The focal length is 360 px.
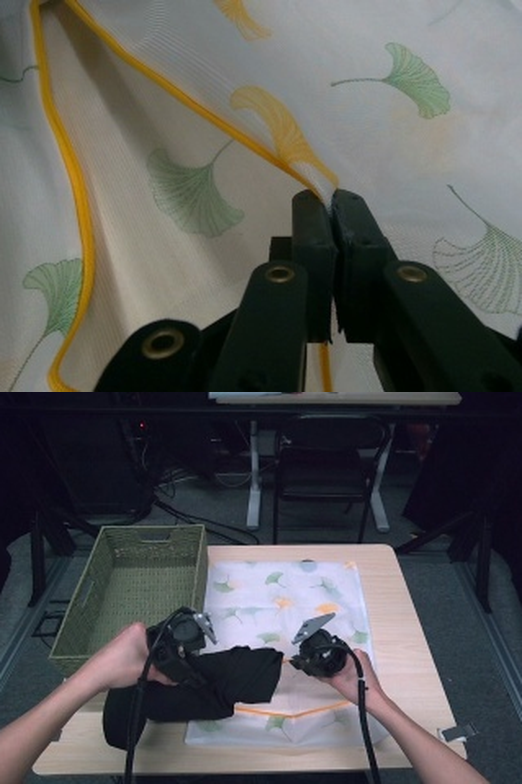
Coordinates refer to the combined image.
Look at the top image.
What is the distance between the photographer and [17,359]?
14.4 cm

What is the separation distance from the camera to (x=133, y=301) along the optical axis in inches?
5.75

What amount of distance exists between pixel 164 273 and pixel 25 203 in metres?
0.076

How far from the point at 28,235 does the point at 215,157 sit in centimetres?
8.8

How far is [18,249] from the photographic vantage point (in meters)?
0.162

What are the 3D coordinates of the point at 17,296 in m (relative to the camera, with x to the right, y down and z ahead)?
(-0.098, 0.041, 0.152)

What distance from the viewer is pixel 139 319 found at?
0.143 meters

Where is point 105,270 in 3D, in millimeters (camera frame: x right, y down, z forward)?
(-65, 31, 154)

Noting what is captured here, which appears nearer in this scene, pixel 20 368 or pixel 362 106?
pixel 20 368

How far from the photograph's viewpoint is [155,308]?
0.477ft

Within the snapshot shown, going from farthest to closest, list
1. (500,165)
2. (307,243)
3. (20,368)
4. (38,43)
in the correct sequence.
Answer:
(38,43), (500,165), (20,368), (307,243)

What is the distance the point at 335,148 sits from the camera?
180 mm

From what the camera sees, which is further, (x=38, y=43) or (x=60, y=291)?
(x=38, y=43)

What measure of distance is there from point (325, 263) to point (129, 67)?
0.160m

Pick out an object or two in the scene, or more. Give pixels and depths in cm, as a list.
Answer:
- bag (193, 123): 17.7 cm

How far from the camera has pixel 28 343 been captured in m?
0.146

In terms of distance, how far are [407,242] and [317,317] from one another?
10.1 cm

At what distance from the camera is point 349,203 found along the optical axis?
9.5 cm
